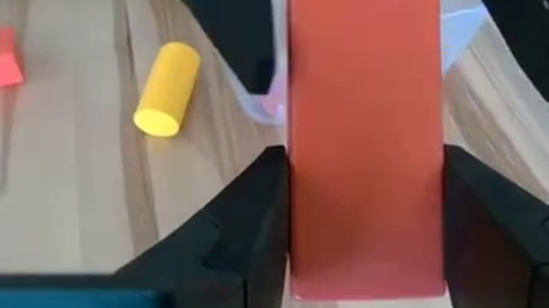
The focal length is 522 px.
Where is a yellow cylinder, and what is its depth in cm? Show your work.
Position in the image: (167, 89)
Edges: (146, 81), (191, 96)
Size in the image = sqrt((191 - 146)**2 + (96 - 81)**2) = 47 px
Actual size ~ 3.1 cm
Depth = focal length * actual size / size in the image = 522 * 3.1 / 47 = 34.4 cm
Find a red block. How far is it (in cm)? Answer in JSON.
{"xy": [366, 135], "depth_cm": 9.9}
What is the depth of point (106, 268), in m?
0.288
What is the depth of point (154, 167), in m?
0.331
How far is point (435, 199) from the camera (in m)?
0.096
